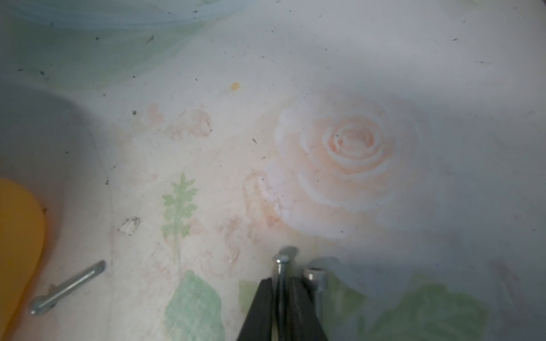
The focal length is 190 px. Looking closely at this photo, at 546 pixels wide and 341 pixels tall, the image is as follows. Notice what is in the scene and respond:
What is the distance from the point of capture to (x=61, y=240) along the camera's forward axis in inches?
4.58

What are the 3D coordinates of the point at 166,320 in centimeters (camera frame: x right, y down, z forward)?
(-5.8, 7.1, 10.0)

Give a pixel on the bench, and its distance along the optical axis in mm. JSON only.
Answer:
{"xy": [354, 74], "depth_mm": 133}

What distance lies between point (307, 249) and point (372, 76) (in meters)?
0.116

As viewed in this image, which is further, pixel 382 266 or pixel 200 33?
pixel 200 33

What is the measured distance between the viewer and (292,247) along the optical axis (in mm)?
105

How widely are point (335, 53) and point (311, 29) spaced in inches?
1.09

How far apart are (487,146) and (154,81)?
0.225m

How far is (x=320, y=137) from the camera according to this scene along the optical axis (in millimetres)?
122

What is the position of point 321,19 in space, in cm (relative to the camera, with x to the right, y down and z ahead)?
(3.5, -11.4, 14.9)

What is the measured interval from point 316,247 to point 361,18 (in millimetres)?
160

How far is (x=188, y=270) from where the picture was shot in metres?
0.106

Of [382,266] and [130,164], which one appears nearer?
[382,266]

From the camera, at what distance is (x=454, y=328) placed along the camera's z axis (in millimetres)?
91

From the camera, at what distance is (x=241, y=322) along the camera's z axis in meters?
0.098

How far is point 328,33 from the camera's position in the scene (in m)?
0.144

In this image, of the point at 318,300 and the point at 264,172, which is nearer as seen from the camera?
the point at 318,300

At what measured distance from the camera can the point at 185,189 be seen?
11.9 cm
